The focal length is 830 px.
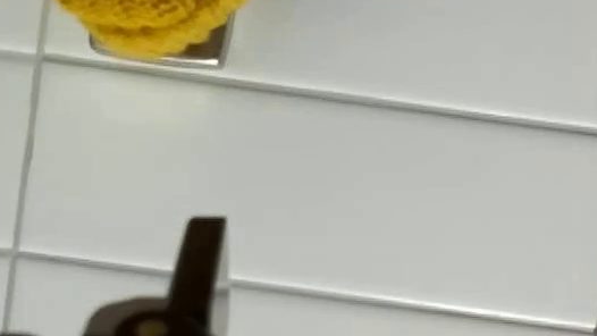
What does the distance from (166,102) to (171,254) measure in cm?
5.7

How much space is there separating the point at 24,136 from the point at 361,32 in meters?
0.133

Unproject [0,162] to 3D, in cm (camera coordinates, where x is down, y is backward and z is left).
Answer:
(-0.2, -31.5, 11.2)

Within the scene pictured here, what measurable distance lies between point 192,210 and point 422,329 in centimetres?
9.8

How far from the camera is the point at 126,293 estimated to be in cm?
31.6

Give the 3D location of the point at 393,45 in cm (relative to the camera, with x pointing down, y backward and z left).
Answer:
(-4.6, -31.0, -3.5)

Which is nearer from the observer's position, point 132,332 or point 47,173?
point 132,332

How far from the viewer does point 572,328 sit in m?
0.312

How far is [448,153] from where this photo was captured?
0.311 meters

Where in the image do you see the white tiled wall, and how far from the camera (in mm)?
[312,176], 313 mm

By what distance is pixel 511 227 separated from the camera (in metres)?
0.311

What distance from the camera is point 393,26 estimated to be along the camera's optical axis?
31.0 cm

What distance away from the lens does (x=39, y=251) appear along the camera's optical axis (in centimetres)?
31.6

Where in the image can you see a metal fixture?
[208,51]

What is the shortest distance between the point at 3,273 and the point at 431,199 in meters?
0.164

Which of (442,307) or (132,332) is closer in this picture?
(132,332)

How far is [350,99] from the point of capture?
12.25 inches

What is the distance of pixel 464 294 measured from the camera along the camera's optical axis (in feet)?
1.026

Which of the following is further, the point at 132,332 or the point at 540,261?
the point at 540,261
